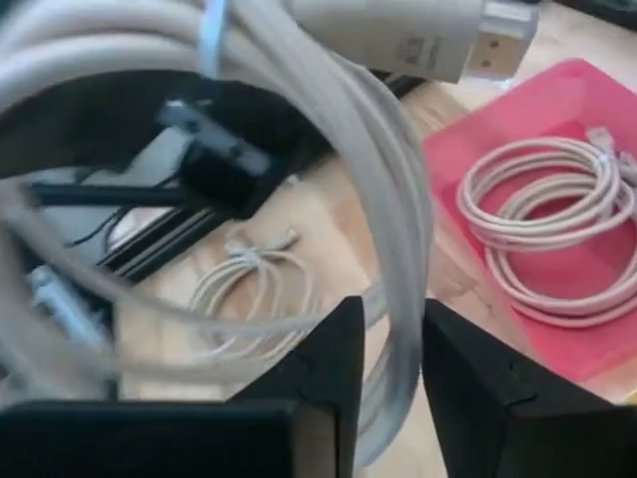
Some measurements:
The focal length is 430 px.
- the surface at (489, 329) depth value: 36.2 centimeters
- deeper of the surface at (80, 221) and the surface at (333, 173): The surface at (80, 221)
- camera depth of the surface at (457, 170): 43.8 centimeters
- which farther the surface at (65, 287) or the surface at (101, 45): The surface at (65, 287)
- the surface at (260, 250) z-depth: 53.9 centimeters
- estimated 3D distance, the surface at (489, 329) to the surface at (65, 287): 51.1 centimeters
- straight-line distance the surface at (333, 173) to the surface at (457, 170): 17.4 centimeters
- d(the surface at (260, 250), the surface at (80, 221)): 31.3 centimeters
